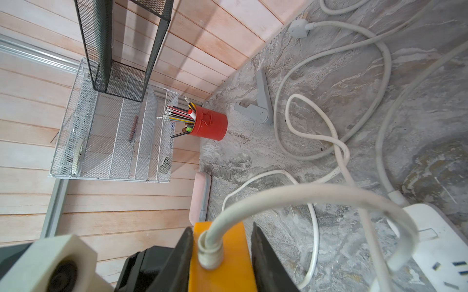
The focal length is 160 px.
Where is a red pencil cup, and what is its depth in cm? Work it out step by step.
Pixel: (210, 127)
Edge pixels: (206, 137), (213, 111)
Span in the image = sqrt((213 - 206)**2 + (137 - 111)**2) = 27 px
True span ~ 8.5 cm
Distance from the camera = focal length * true span / span in the image = 160 * 8.5 / 27 = 50.4 cm
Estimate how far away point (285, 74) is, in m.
0.372
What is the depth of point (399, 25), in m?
0.219
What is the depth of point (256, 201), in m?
0.062
